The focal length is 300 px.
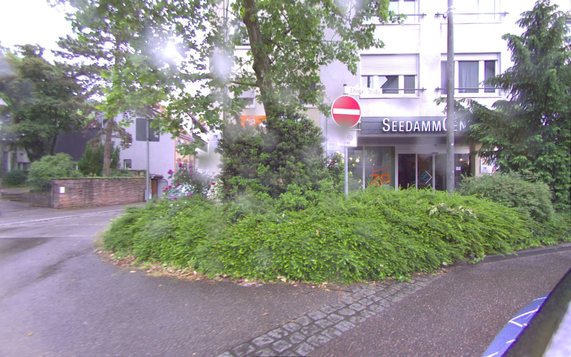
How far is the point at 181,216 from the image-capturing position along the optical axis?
5.64 m

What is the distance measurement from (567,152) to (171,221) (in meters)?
8.79

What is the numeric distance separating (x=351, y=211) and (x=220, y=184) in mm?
3015

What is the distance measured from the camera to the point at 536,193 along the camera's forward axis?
6258 mm

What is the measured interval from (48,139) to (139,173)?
25.1ft

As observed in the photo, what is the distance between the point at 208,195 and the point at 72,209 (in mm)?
16795

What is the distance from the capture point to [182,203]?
6042 mm

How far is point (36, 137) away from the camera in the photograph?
24.1m

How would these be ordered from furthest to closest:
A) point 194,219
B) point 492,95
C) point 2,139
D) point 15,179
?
point 15,179
point 2,139
point 492,95
point 194,219

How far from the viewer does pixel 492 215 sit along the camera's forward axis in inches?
216

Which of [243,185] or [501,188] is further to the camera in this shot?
[501,188]

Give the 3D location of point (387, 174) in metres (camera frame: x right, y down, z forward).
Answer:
(4.91, -0.04, 13.64)

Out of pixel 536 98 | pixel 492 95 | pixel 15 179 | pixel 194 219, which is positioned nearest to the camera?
pixel 194 219

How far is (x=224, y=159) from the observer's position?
6186 millimetres

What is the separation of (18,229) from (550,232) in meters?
15.4

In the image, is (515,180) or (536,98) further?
(536,98)

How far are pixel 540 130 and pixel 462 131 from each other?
7.08 ft

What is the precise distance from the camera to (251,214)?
5.13 metres

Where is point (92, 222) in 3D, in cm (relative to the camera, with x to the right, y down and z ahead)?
(-768, 186, 1201)

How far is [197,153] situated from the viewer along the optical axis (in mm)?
6540

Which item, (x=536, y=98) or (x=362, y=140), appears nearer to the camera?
(x=536, y=98)

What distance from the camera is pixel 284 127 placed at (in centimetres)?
617

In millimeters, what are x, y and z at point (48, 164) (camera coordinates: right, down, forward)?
(-15319, -699, 19433)
